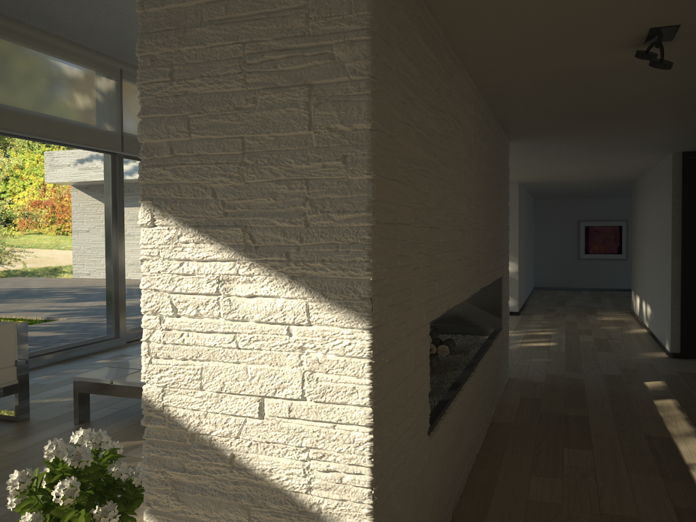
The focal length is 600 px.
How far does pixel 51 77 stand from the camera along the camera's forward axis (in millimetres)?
5555

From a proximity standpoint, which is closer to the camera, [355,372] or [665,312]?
[355,372]

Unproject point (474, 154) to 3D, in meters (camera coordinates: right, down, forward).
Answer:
(0.64, -0.50, 3.05)

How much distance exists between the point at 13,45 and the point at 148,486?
15.8 ft

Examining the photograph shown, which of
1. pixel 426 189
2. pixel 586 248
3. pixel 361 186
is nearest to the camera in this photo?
pixel 361 186

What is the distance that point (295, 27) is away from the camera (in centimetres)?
153

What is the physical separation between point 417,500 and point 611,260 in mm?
11859

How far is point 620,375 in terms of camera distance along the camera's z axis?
5.06m

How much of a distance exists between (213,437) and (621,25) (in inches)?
78.9

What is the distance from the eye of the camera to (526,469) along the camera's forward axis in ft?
9.99

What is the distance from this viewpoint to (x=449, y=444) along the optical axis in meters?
2.46

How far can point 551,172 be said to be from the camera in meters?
7.51

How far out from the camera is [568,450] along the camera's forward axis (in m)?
3.31

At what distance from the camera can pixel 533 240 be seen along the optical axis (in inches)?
499

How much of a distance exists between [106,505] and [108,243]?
4.97 m

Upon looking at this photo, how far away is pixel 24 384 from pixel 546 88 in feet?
12.0

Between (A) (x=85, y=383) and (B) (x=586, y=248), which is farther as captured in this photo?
(B) (x=586, y=248)

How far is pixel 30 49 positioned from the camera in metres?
5.34

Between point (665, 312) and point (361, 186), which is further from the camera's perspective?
point (665, 312)

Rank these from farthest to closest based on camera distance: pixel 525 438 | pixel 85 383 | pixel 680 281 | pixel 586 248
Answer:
pixel 586 248
pixel 680 281
pixel 85 383
pixel 525 438

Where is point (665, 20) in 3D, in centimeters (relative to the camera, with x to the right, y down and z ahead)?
(115, -84, 217)

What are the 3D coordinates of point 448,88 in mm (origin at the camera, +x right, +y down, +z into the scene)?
(403, -658, 2408)

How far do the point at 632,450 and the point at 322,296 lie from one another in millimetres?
2601
